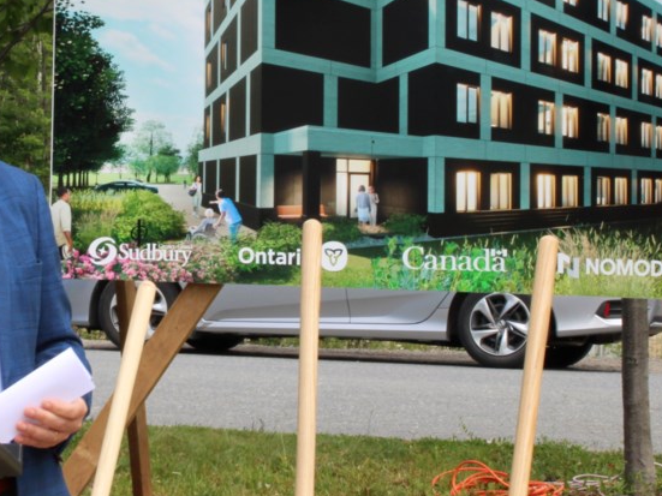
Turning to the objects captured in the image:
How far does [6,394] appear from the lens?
6.64 feet

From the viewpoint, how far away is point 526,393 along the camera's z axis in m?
2.70

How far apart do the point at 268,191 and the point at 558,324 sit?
23.5 feet

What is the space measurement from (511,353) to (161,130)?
7.63 meters

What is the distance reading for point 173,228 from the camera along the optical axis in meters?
4.27

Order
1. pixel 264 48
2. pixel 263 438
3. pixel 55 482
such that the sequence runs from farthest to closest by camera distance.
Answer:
pixel 263 438
pixel 264 48
pixel 55 482

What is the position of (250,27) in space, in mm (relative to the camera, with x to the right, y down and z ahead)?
(-269, -741, 4251)

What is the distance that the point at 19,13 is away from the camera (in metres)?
7.68

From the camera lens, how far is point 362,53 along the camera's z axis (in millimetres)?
4270

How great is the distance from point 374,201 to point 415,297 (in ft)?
23.4

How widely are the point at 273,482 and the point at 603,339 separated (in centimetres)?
596

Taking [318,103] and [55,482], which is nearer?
[55,482]

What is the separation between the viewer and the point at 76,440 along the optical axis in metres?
6.74

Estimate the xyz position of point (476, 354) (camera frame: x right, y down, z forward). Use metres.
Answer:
(1.30, 0.95, 11.51)

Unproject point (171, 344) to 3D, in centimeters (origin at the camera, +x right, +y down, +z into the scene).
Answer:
(-54, 33, 431)

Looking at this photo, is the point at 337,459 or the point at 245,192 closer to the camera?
the point at 245,192

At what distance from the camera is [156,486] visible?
236 inches

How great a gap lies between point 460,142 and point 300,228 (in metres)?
0.61

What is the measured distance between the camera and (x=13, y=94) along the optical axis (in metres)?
27.1

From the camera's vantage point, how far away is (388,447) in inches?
283

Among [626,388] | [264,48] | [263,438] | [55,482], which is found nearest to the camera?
[55,482]

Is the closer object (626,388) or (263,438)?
(626,388)

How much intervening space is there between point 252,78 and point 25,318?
212 centimetres
